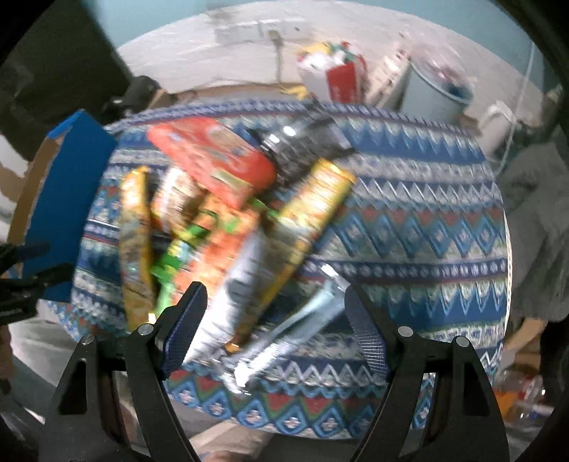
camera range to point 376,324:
7.4 centimeters
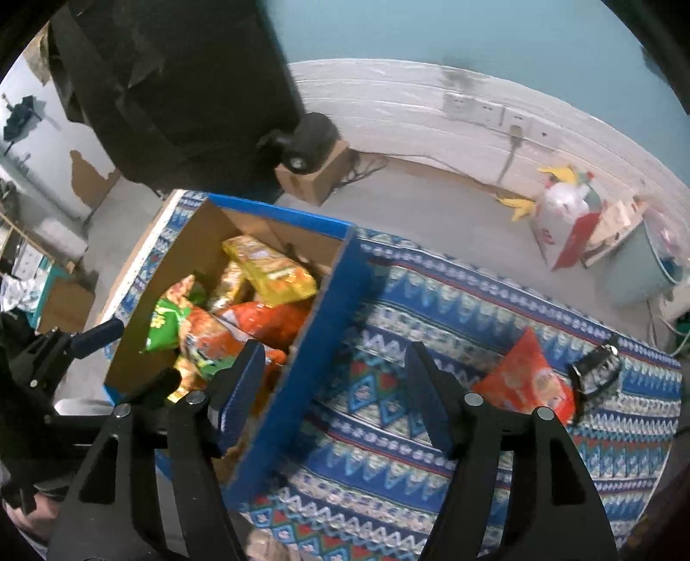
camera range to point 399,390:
25.8 centimeters
